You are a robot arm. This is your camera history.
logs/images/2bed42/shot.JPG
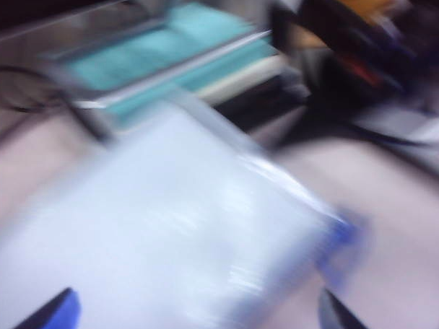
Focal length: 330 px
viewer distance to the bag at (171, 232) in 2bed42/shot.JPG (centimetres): 35.3
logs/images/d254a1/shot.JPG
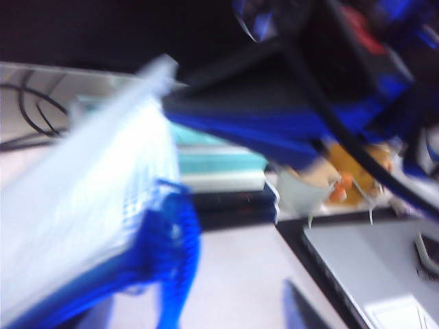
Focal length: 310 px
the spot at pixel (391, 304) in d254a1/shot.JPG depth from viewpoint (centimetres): 39.0
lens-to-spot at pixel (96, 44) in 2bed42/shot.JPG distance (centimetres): 45.1
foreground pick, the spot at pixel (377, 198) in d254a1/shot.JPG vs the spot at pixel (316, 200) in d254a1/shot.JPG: spot at pixel (316, 200) in d254a1/shot.JPG
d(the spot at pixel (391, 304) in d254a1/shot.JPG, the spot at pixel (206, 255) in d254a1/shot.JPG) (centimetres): 24.0
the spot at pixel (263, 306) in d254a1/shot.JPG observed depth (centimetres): 36.8
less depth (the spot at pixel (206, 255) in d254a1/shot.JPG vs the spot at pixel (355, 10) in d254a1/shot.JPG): spot at pixel (355, 10) in d254a1/shot.JPG
